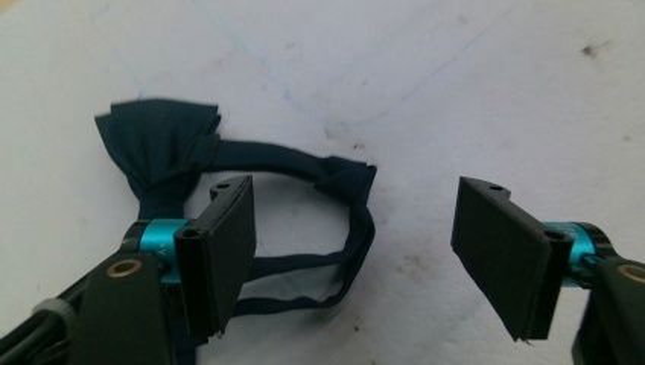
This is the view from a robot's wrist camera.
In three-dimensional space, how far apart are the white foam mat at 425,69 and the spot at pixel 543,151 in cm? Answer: ~6.3 centimeters
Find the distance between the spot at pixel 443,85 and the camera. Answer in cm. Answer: ~15.3 centimeters
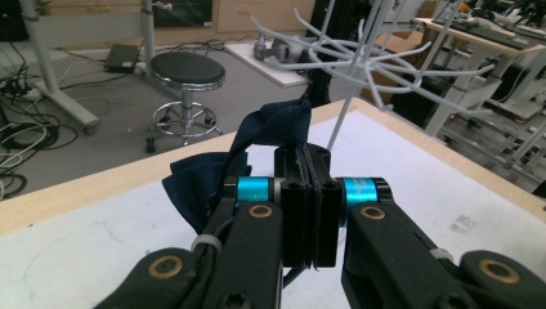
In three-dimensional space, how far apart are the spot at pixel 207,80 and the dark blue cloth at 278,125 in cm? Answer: ~109.0 centimeters
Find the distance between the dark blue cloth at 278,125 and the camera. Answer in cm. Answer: ~11.6 centimeters
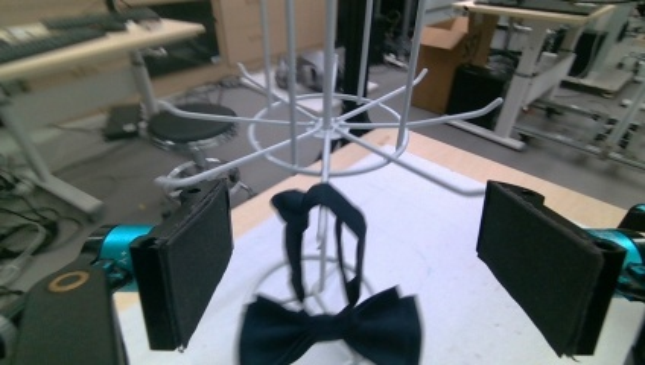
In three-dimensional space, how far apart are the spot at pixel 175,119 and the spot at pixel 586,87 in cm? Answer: ~300.4 centimeters
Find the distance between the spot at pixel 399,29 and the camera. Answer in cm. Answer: ~326.7 centimeters
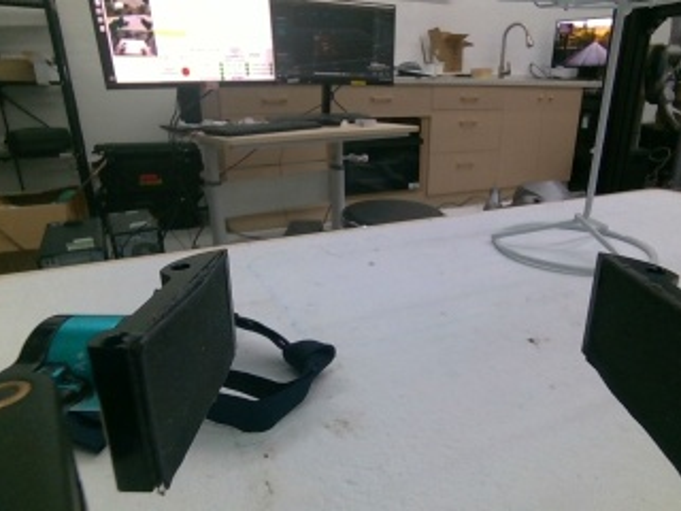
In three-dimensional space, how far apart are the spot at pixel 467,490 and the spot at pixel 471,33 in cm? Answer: ~353.8 centimeters
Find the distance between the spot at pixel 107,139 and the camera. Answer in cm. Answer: ~280.0 centimeters
